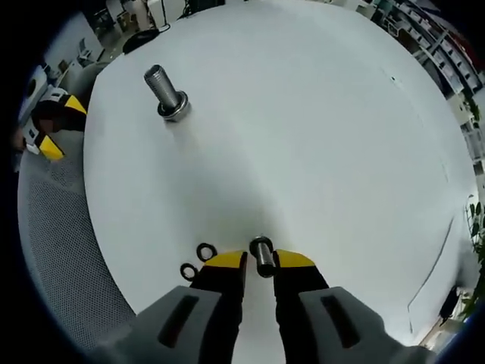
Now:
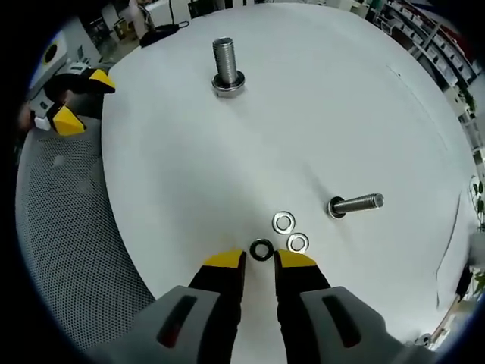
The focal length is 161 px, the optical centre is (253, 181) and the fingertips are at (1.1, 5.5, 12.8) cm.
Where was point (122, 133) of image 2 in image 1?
[98, 150]
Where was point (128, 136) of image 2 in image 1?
[102, 154]
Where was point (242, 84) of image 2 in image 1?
[184, 107]
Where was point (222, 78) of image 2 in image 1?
[165, 104]
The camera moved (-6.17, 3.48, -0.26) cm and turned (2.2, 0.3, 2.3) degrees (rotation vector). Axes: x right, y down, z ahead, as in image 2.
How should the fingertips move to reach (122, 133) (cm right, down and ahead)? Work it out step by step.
Same point in image 1: (98, 150)
Lens distortion: too large to triangulate
Estimated depth ≈ 15.6 cm
Right of the camera ≈ -17.7 cm
Down from the camera ≈ -6.5 cm
From the fingertips = (right, down, depth) - fingertips = (-17.7, -6.5, 15.6) - (1.1, 5.5, 12.8) = (-18.8, -12.0, 2.8) cm
If I closed now, would that point be between the fingertips? no
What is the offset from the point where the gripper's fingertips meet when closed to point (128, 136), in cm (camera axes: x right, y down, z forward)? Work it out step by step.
Same point in image 1: (102, 154)
Lens distortion: too large to triangulate
Estimated depth ≈ 15.4 cm
Right of the camera ≈ -16.0 cm
Down from the camera ≈ -5.8 cm
From the fingertips = (right, down, depth) - fingertips = (-16.0, -5.8, 15.4) - (1.1, 5.5, 12.8) = (-17.1, -11.3, 2.6) cm
If I closed now, would that point be between the fingertips? no
